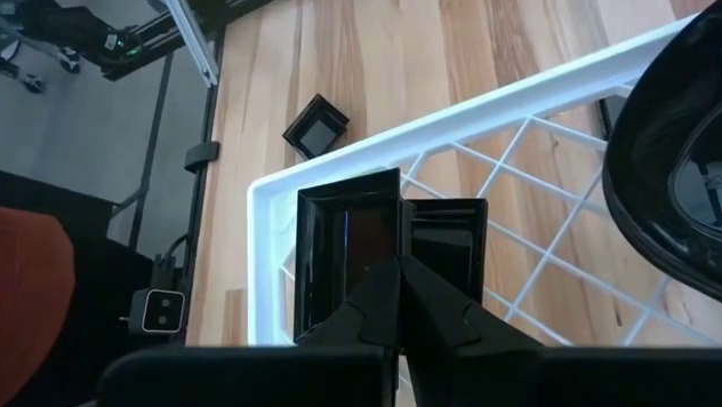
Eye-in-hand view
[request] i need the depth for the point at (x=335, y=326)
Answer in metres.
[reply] about 0.064 metres
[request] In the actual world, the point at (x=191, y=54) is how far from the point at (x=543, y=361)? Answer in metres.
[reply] about 0.586 metres
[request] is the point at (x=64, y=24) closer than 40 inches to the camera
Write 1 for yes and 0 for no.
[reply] 1
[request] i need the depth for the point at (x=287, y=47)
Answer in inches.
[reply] about 18.7 inches
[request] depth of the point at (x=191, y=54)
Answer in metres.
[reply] about 0.514 metres
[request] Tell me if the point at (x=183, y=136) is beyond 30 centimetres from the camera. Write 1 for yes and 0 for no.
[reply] 1
